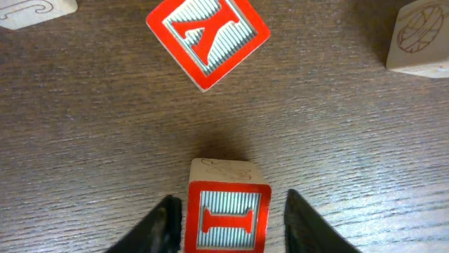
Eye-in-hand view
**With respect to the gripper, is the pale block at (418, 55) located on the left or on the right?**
Right, that's it.

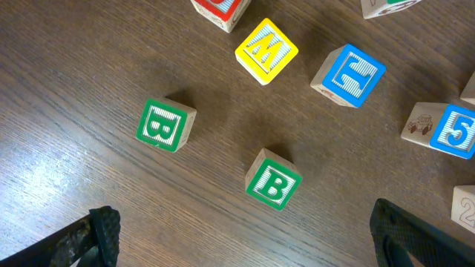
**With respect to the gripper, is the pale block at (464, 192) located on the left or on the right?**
Right, that's it.

